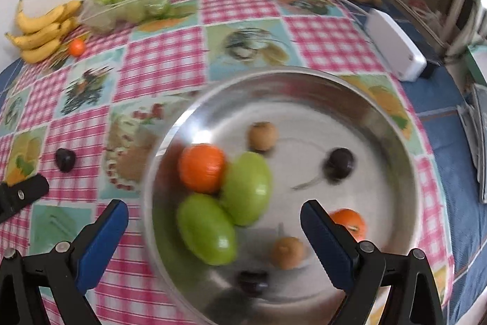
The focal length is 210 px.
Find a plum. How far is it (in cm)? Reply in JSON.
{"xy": [66, 160], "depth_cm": 20.0}
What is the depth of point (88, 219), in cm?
18.5
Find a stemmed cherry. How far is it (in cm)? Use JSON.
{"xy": [339, 163], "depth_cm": 15.3}
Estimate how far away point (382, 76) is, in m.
0.205
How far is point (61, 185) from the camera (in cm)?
20.8
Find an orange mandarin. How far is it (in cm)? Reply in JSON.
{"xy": [202, 169], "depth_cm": 15.5}
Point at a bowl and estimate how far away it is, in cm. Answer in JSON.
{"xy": [284, 83], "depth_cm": 19.2}
